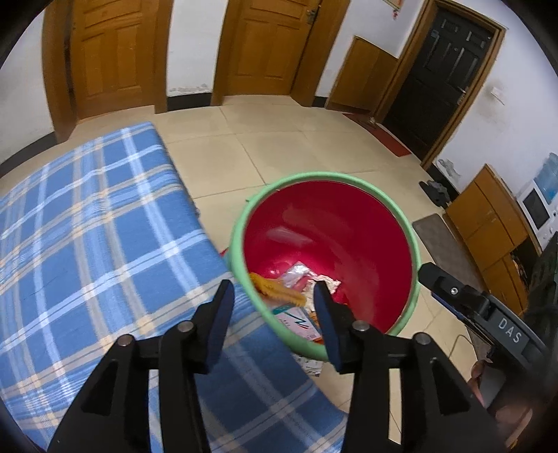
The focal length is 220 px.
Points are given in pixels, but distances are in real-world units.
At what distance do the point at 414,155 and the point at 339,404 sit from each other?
2.442 metres

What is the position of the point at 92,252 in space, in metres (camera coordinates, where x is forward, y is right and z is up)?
(0.141, -0.168, -0.020)

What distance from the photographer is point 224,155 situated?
3.705 ft

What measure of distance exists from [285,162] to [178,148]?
2.100ft

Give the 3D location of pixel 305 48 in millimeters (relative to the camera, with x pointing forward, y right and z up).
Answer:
(1494, 279, 1756)

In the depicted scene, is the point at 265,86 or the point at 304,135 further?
the point at 265,86

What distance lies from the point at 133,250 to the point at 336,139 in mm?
1706

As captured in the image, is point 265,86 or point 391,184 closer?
point 391,184

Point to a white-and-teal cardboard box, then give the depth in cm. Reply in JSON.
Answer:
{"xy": [296, 320], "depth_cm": 34.4}

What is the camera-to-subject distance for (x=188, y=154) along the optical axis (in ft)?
3.528

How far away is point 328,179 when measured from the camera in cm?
30.0

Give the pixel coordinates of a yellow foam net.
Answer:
(277,289)

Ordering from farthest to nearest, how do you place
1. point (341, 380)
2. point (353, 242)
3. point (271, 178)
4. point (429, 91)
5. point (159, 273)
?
point (429, 91) > point (271, 178) > point (341, 380) > point (353, 242) > point (159, 273)

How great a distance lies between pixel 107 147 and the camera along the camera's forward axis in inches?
8.68

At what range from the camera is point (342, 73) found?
1624 millimetres

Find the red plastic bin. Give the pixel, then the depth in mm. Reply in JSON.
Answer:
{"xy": [241, 244], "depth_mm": 214}

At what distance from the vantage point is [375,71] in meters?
1.649

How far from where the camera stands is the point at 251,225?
26.3 centimetres

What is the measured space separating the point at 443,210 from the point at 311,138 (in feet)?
4.206

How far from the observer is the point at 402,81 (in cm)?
172.9
